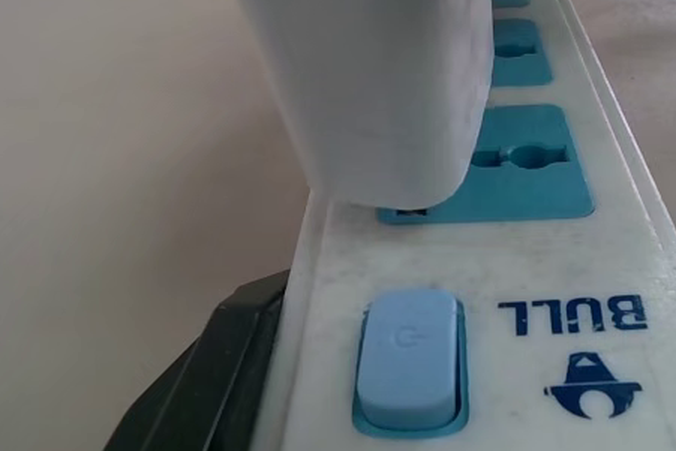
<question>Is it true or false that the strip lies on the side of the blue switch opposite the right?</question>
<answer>false</answer>
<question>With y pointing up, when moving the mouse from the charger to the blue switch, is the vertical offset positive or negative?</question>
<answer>negative</answer>
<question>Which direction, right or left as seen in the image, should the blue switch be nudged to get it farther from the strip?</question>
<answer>left</answer>
